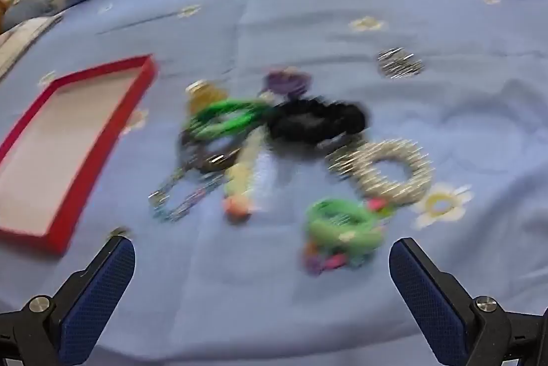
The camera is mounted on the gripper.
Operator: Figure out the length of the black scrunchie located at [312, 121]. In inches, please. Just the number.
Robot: 3.5
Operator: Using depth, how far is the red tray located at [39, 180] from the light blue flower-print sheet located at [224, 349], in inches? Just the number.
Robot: 10.7
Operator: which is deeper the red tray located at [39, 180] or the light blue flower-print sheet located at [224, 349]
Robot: red tray
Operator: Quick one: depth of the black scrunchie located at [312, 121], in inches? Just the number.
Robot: 10.4
